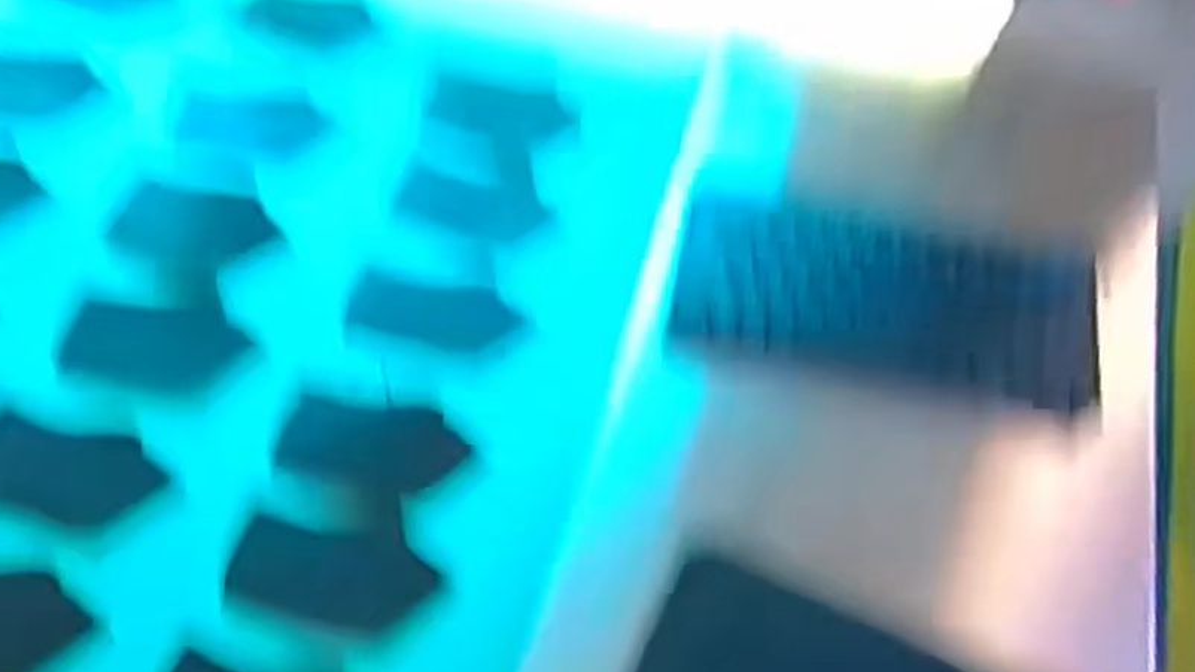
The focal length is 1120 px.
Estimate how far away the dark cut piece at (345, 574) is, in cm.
65.9
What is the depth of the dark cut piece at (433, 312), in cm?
76.4
